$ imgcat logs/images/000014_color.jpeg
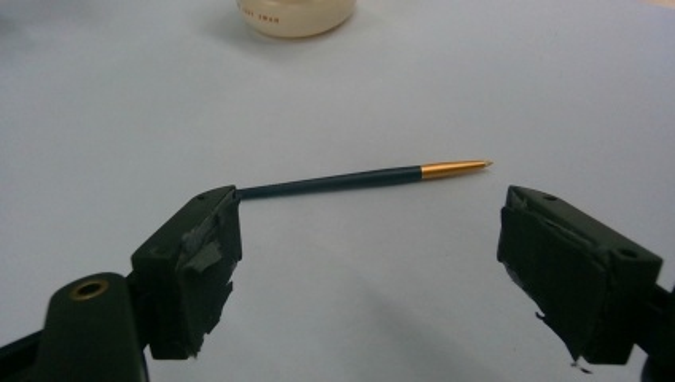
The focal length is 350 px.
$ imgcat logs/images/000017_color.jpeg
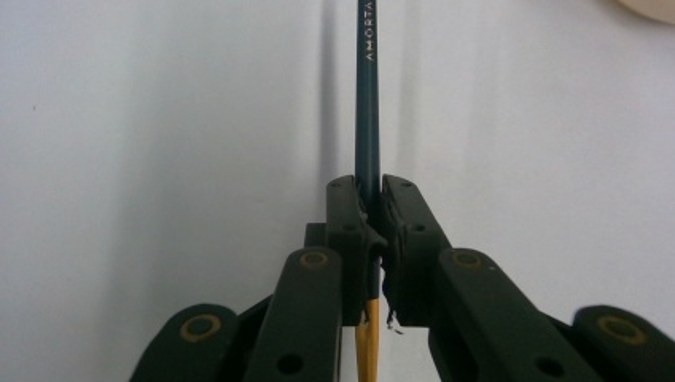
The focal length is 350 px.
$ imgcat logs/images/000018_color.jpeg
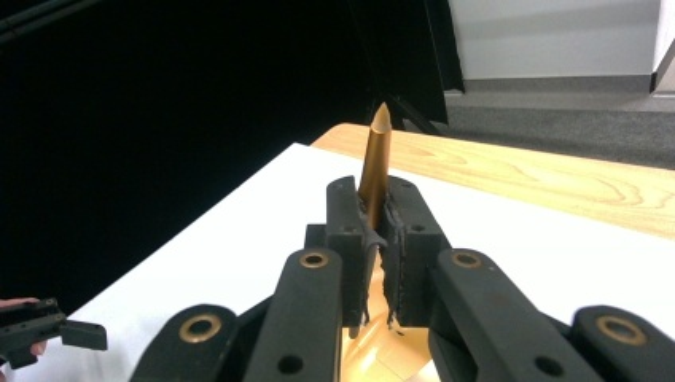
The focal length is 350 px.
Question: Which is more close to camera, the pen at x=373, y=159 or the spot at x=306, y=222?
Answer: pen at x=373, y=159

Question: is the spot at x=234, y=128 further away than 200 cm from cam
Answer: no

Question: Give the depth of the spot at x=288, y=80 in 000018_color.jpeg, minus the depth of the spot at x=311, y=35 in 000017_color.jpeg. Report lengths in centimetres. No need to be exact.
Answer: 109

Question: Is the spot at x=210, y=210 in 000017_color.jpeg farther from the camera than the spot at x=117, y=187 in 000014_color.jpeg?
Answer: no

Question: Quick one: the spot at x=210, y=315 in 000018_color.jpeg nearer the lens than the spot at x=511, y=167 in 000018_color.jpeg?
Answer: yes

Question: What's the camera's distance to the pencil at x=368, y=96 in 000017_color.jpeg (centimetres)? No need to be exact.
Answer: 10

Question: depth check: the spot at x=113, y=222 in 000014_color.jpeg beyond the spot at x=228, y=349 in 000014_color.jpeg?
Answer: yes

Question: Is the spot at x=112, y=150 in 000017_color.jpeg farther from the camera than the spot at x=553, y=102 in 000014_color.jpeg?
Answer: no

